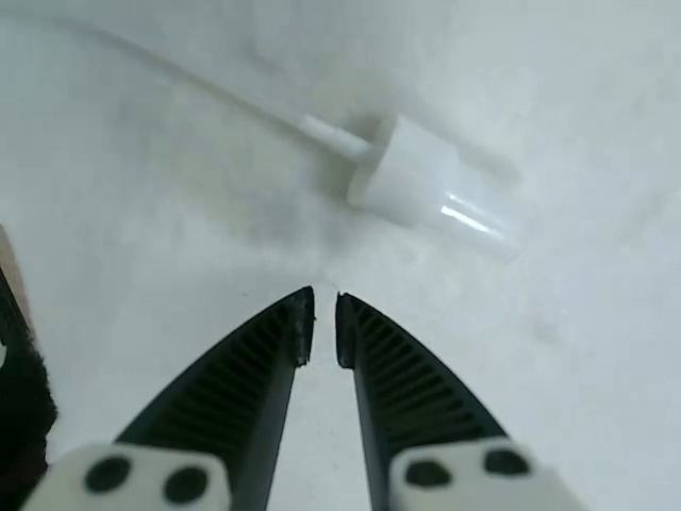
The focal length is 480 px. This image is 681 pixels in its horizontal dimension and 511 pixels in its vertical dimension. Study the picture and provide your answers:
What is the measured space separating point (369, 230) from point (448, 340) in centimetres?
4.7

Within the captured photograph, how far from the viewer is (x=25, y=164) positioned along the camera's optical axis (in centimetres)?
13.5

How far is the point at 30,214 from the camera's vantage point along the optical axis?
0.468 feet

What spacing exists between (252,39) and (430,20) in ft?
0.140

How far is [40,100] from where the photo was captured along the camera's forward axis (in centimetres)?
12.7

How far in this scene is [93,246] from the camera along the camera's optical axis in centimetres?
14.7

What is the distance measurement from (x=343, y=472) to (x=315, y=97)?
0.464ft

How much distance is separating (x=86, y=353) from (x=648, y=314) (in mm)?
183

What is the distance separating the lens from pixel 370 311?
12.6 centimetres

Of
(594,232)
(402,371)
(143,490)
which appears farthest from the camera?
(594,232)

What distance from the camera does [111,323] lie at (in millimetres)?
160

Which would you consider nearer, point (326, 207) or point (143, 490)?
point (143, 490)

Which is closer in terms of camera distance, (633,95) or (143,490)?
(143,490)

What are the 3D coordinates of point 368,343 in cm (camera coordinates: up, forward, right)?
(-2.2, 11.3, 0.8)

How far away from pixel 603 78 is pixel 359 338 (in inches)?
3.43

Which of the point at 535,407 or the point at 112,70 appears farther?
the point at 535,407

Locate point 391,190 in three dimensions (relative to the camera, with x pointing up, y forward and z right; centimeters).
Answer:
(1.3, 11.1, 1.3)

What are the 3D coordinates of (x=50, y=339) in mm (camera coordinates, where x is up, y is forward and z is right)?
(-31, 164, -96)

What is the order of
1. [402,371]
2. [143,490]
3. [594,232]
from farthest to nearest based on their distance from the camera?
[594,232] → [402,371] → [143,490]

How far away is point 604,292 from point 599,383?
1.44 inches

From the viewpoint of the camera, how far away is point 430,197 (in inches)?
4.48

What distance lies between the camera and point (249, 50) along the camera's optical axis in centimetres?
11.9

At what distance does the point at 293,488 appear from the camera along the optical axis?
0.194 meters
